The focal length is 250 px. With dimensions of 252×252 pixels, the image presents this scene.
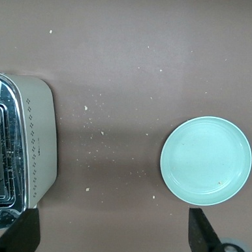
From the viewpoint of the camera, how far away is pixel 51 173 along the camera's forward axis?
521mm

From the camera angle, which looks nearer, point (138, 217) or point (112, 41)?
point (112, 41)

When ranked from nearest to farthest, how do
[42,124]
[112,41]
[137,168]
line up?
[42,124] → [112,41] → [137,168]

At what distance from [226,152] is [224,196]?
0.098 m

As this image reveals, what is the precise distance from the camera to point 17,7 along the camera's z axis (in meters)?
0.524

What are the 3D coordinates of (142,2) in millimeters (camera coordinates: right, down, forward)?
(35, -259, 519)

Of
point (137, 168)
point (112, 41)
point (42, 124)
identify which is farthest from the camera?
point (137, 168)

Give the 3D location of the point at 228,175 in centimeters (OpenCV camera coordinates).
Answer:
(23.1, 11.1, 56.5)

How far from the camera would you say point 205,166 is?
1.851 ft

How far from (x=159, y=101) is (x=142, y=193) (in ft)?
0.698

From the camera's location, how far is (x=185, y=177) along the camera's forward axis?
0.568m

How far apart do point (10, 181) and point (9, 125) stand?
87 mm

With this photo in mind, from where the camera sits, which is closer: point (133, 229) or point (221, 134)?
point (221, 134)

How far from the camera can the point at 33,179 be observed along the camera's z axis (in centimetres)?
41.8

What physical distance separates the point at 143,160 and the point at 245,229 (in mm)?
293

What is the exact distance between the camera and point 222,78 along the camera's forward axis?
0.540 m

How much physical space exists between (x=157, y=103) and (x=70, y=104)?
7.39 inches

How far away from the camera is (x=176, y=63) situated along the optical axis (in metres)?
0.536

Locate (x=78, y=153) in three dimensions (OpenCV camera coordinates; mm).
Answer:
(-105, 62, 569)

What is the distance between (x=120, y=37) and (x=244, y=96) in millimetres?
298

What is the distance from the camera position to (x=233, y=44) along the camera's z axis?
20.82 inches

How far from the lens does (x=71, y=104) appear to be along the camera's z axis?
553 millimetres
